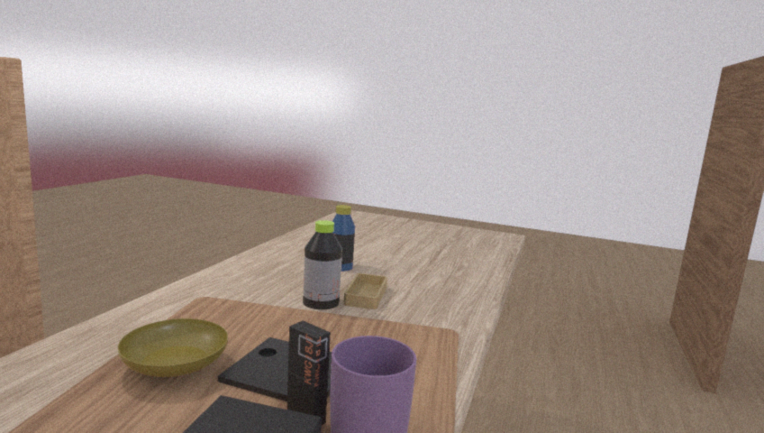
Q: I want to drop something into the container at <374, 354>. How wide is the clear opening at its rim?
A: 77 mm
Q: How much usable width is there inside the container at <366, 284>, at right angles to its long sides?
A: 49 mm
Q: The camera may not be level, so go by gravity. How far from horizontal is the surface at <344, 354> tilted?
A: 90 deg
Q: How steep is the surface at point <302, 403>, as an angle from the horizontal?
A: 90 deg
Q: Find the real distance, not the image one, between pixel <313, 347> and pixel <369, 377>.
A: 75 mm
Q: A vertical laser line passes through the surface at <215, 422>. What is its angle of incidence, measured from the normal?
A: 0 deg
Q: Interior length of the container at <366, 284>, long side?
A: 102 mm
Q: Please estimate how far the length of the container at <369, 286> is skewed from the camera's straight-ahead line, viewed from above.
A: 9 deg
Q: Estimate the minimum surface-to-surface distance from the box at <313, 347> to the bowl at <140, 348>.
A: 115 mm
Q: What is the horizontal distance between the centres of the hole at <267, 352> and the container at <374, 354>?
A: 201 mm
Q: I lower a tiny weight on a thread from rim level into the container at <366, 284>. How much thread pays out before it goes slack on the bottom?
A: 17 mm
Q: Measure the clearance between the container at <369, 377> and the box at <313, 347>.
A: 9 mm
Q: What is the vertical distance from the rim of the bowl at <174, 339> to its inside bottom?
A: 27 mm
